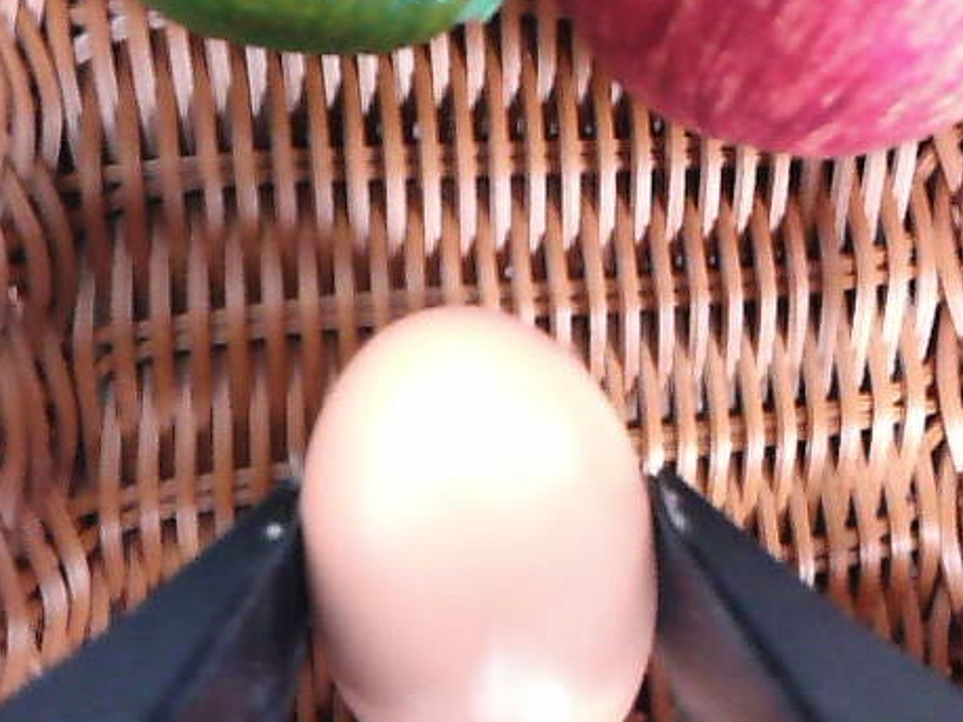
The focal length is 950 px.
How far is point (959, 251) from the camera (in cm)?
14.6
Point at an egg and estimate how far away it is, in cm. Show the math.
Location: (474, 504)
Endpoints: (305, 553), (649, 535)
Size in the image = sqrt((649 - 305)**2 + (553 - 535)**2) = 344 px
Physical size ~ 3.8 cm
Distance from the camera = focal length * physical size / size in the image = 950 * 3.8 / 344 = 10.5 cm
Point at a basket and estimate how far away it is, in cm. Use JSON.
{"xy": [99, 236], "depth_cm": 13.4}
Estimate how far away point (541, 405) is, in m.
0.103
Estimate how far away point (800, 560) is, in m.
0.148
